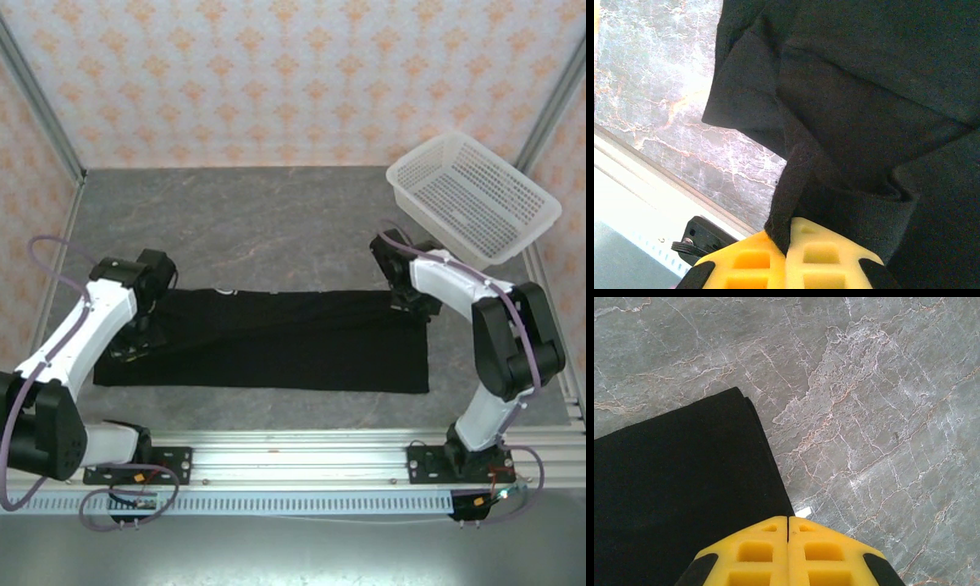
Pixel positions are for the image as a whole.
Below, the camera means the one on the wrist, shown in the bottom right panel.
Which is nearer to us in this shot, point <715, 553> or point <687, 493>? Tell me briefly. It's point <715, 553>.
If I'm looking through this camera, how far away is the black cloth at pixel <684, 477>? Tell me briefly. It's 11.7 cm away.
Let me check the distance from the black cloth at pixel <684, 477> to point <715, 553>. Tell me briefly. About 6.3 cm apart.
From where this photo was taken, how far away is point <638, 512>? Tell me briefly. It's about 11.2 cm away.
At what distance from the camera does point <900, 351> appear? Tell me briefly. I'd estimate 15.9 cm.
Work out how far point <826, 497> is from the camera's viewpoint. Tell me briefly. Looks like 14.9 cm.
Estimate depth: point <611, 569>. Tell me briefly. Roughly 11.1 cm from the viewpoint.
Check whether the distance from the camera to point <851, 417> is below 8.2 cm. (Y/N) N
